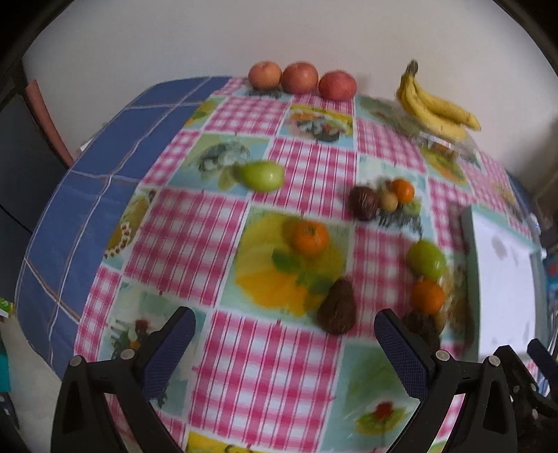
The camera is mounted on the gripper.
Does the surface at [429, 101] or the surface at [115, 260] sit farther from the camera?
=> the surface at [429, 101]
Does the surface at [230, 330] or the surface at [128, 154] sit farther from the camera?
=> the surface at [128, 154]
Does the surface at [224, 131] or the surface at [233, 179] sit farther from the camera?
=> the surface at [224, 131]
